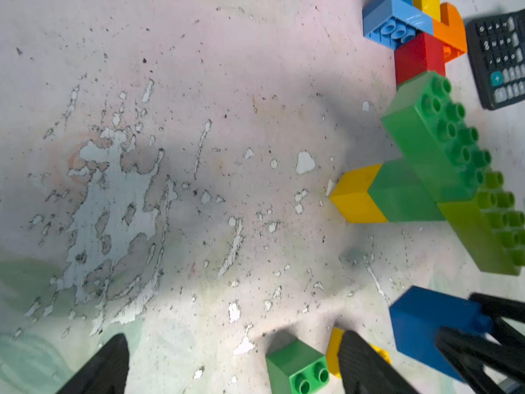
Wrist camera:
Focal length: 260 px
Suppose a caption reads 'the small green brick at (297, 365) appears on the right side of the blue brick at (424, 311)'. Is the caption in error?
yes
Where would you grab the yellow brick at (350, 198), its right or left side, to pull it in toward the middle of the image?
left
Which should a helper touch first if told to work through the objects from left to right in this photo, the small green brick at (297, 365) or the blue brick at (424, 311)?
the small green brick
